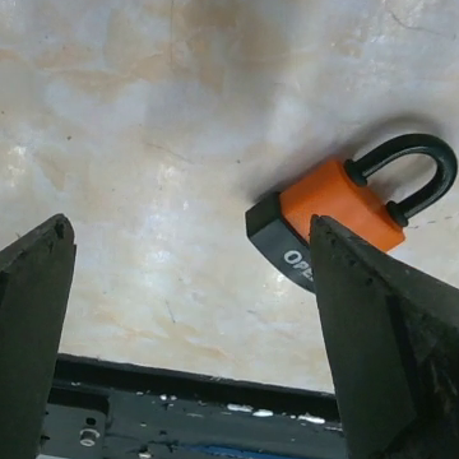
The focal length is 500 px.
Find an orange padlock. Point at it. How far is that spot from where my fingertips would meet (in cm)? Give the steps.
Where the fingertips would meet: pixel (193, 229), depth ≈ 14.9 cm
Orange padlock: pixel (334, 190), depth ≈ 17.1 cm
Forward = object depth − fingertip depth = 17.1 − 14.9 = 2.2 cm
Right of the fingertips ≈ 4.9 cm
Down from the fingertips ≈ -1.0 cm
Straight-line distance = √(forward² + right² + down²) = √(2.2² + 4.9² + (-1.0)²) = 5.5 cm
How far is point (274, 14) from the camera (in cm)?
14.8
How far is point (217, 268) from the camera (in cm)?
22.6
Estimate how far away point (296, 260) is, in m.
0.183
